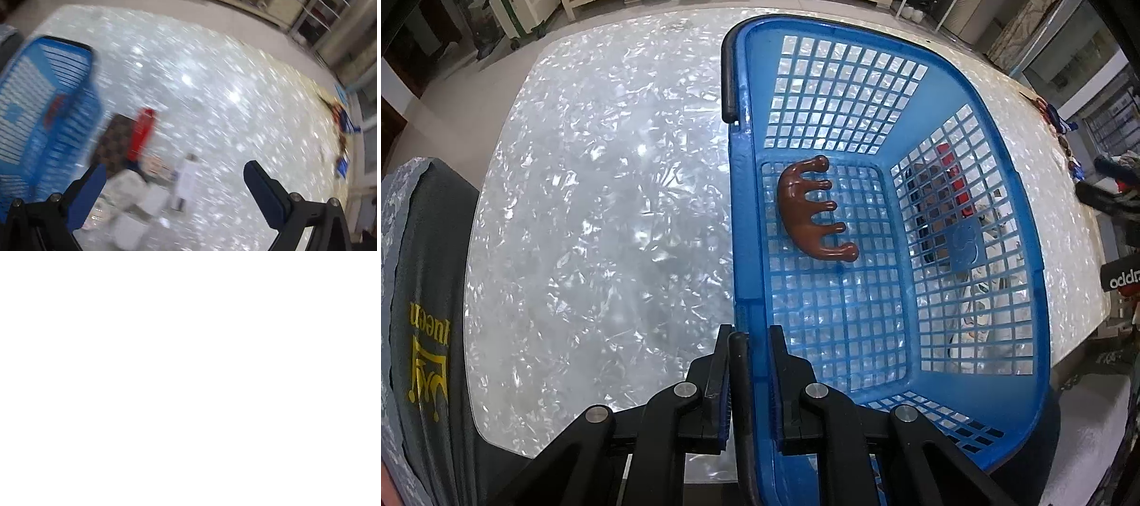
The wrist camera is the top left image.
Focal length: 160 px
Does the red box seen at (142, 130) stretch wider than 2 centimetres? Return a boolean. true
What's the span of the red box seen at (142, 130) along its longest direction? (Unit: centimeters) About 9.2 centimetres, I think.
